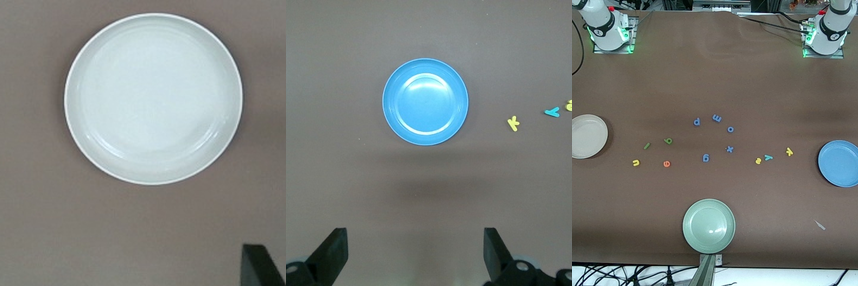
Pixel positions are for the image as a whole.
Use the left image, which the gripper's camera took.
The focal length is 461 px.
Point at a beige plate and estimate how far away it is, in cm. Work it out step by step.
Pixel: (154, 96)
Opposite edges: (64, 99), (242, 99)
Size in pixels = 242 − 64 = 178 px
Real size ≈ 19.8 cm
Depth = focal length × real size ÷ size in pixels = 461 × 19.8 ÷ 178 = 51.3 cm
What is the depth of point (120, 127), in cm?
53.8
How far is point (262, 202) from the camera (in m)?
0.57
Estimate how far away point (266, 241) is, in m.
0.58
